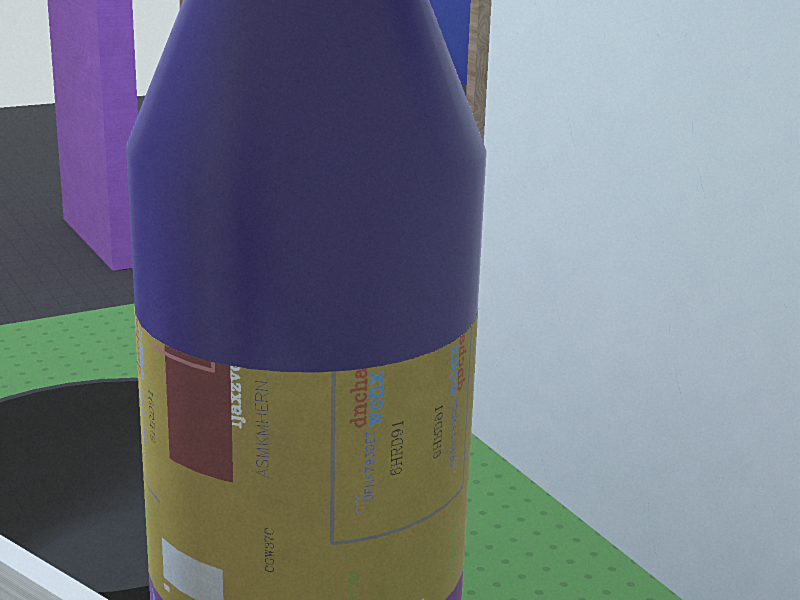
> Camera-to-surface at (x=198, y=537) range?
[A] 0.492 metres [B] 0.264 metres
B
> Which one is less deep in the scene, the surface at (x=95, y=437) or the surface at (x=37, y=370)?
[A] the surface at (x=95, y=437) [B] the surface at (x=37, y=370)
A
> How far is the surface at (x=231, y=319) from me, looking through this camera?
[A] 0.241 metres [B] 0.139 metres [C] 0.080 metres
A
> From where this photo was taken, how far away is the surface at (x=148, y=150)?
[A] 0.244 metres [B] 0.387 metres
A
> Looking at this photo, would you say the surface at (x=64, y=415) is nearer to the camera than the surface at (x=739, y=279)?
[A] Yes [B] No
A
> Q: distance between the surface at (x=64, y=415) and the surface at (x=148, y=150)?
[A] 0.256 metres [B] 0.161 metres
A
